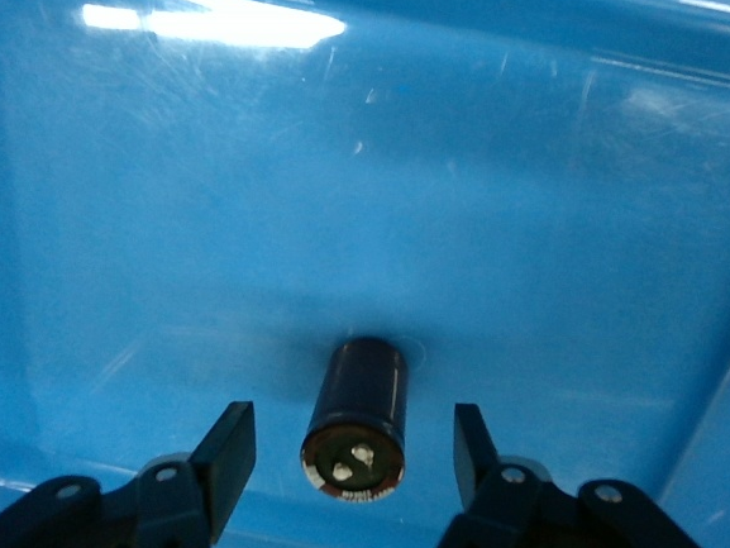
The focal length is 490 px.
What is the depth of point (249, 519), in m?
0.214
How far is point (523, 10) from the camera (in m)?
0.129
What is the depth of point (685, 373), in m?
0.173
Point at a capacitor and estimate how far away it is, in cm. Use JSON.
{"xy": [357, 417], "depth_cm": 14.0}
